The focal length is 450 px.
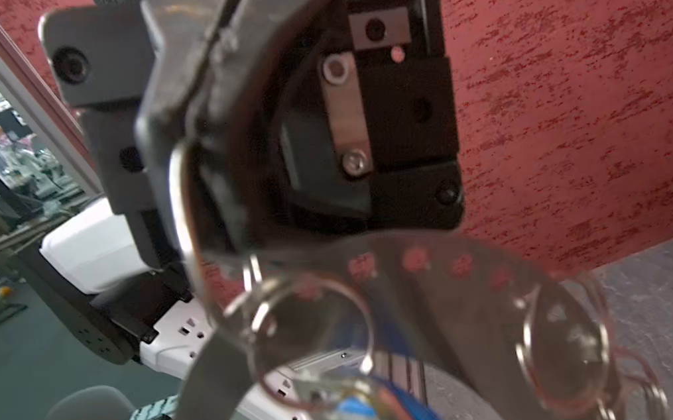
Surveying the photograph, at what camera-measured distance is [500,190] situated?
0.643m

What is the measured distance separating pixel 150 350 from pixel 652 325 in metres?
0.566

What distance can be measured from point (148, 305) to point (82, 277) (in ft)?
0.192

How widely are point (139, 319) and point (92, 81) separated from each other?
0.335 meters

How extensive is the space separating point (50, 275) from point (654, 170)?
73.4 centimetres

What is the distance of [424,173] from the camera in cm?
13.4

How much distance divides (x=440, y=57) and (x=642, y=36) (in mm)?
565

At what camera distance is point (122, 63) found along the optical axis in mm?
133

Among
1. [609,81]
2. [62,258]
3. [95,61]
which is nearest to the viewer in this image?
[95,61]

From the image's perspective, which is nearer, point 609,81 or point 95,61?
point 95,61

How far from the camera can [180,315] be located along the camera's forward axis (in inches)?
17.51

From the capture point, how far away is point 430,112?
141mm

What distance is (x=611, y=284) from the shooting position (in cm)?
58.1

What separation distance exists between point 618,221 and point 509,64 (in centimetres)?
30.3

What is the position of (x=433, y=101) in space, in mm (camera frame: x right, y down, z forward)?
(31, -31, 139)

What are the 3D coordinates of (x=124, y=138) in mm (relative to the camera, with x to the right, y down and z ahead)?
(-57, -18, 144)

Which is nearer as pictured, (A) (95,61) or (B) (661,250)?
(A) (95,61)

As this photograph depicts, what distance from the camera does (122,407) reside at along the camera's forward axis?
1019 mm

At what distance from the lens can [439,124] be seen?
14.0 centimetres

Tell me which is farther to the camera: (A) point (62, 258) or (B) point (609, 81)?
(B) point (609, 81)

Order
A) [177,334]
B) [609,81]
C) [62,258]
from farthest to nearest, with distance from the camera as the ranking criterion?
[609,81], [177,334], [62,258]

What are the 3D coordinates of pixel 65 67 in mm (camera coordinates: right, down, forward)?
(-66, -33, 135)

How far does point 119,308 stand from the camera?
418mm
